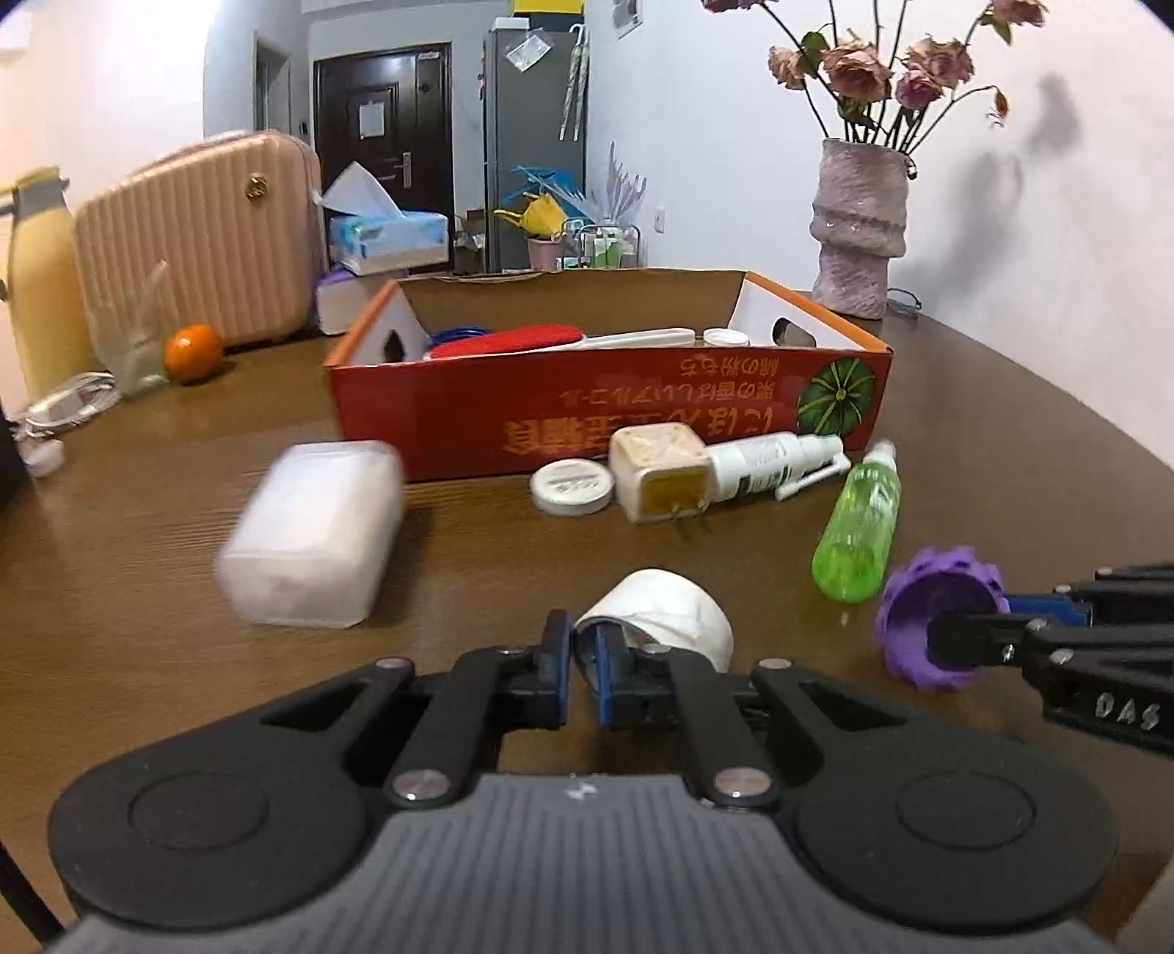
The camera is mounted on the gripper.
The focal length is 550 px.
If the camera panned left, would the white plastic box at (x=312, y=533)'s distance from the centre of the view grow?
No
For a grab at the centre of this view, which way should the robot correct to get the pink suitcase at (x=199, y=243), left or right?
Left
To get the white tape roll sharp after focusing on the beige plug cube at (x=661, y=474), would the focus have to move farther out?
No
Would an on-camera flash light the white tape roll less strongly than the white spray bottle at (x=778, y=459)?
No
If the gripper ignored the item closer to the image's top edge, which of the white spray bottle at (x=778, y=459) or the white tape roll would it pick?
The white tape roll
